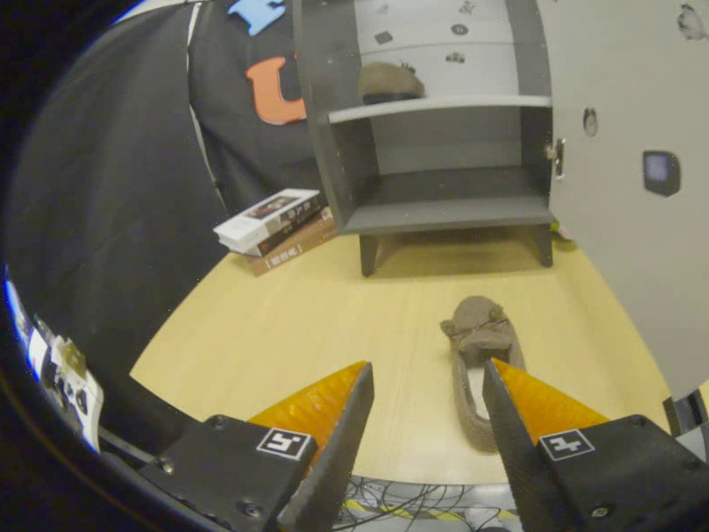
Q1. Could you estimate how far the bench at (292, 330) is from the camera? Answer in cm.
A1. 47.7

Q2. how far the bench at (292, 330) from the spot at pixel (615, 188)
Answer in cm.
A2. 50.4

Q3. what's the real distance the spot at pixel (440, 386) to the spot at pixel (364, 177)
Answer in cm.
A3. 47.1

Q4. Need depth of the spot at pixel (216, 89) from the camera. Answer in cm.
A4. 78.7

Q5. Relative to the camera, is the spot at pixel (615, 188) farther off than the spot at pixel (364, 177)?
A5. No.

Q6. Not the pixel distance, the real one: how far is the spot at pixel (216, 89) from the spot at pixel (522, 190)? Answer in cm.
A6. 111.7

